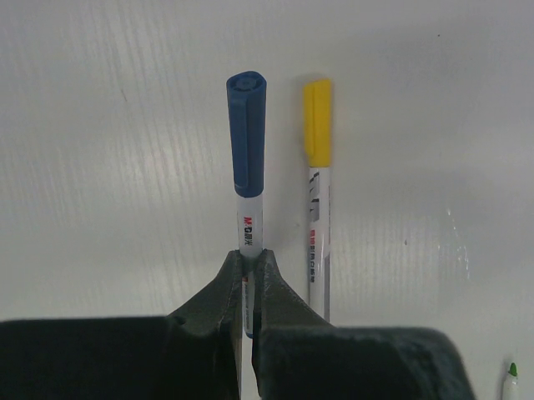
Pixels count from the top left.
For the blue cap, the width is 1.1 centimetres.
Based on the photo, the length of the blue cap is estimated at 4.3 centimetres.
The distance from the blue cap at x=245, y=87 to the pen barrel at x=319, y=175 is 7.4 centimetres.
By my estimate, the blue cap is 9.5 centimetres from the camera.
